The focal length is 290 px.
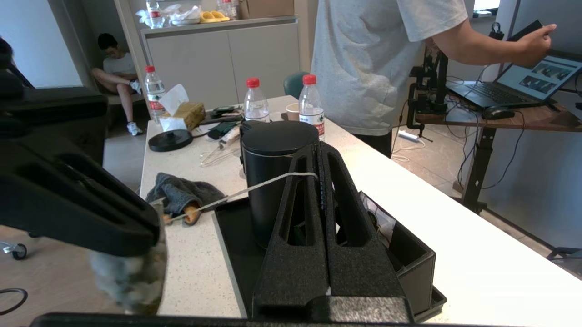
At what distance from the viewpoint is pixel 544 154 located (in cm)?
127.1

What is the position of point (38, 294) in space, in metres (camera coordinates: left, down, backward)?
(1.347, 0.692, -1.543)

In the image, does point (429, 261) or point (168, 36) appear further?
point (168, 36)

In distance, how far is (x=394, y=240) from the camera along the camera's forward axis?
385 mm

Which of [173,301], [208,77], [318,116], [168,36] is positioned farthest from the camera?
[208,77]

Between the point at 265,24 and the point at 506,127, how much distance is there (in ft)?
5.450

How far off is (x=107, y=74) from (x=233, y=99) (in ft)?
7.640

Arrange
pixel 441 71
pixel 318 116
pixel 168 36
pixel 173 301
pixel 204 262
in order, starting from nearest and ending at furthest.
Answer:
pixel 173 301 < pixel 204 262 < pixel 318 116 < pixel 441 71 < pixel 168 36

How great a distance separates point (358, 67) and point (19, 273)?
2.188 metres

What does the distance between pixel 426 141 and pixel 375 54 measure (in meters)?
1.844

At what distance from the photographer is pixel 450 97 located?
3.867 feet

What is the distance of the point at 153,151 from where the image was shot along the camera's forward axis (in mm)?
907

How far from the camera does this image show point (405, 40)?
32.11 inches

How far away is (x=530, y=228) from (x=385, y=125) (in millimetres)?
1047

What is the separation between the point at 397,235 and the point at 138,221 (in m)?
0.333

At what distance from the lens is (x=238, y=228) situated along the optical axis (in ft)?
1.821

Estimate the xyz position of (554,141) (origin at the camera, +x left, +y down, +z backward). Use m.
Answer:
(-1.109, -0.096, -1.225)

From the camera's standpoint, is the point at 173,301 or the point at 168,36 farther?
the point at 168,36

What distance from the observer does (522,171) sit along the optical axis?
4.502ft

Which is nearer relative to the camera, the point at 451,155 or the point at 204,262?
the point at 204,262

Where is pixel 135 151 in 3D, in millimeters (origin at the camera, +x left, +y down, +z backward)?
(1676, -139, -3114)

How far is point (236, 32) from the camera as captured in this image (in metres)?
1.997

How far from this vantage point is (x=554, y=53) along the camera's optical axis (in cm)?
109.1
